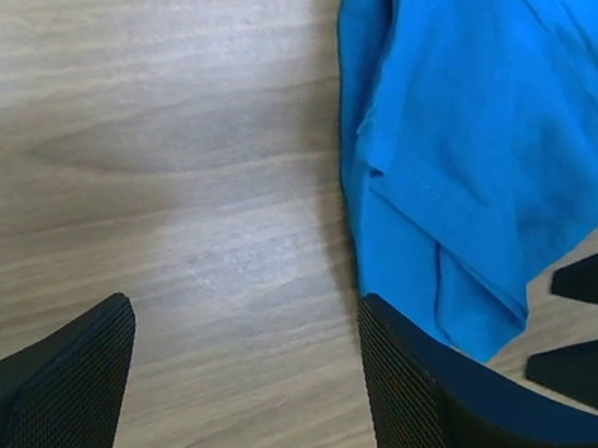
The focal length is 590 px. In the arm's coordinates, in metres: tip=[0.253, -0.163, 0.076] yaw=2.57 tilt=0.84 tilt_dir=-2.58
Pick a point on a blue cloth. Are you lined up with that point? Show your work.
Blue cloth: at (541, 15)
Where the gripper would land if lowered vertically: (171, 255)
Offset right in the picture ≈ 0.164 m
Offset up in the picture ≈ 0.094 m
Picture right, in the arm's axes = (cos(yaw), sin(yaw)) = (cos(2.57), sin(2.57)) = (-0.841, 0.541)
Picture up, in the arm's axes = (-sin(yaw), cos(yaw)) = (-0.541, -0.841)
Move = offset right · picture right + offset up · picture up = 0.164 · (-0.841, 0.541) + 0.094 · (-0.541, -0.841) = (-0.189, 0.010) m
Goal = tip + move = (0.253, -0.163) + (-0.189, 0.010) = (0.064, -0.153) m
Distance to move = √((-0.189)² + 0.010²) = 0.189 m
Lined up (within 0.02 m)? 0.189 ≥ 0.02, so no
